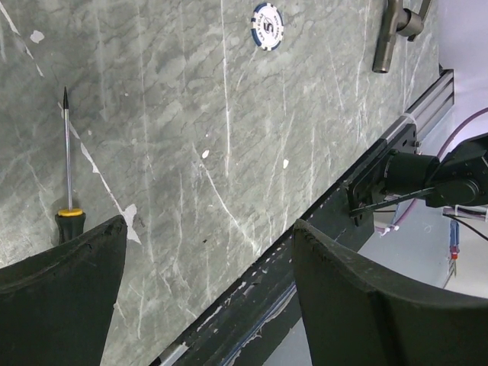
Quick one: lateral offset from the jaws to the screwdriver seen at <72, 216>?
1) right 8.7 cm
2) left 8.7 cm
2

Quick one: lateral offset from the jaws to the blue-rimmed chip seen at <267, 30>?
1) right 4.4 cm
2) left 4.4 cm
1

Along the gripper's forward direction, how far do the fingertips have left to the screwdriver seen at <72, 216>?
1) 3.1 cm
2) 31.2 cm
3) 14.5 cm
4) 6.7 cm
1

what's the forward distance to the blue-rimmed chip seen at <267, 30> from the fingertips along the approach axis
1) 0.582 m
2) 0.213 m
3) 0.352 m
2

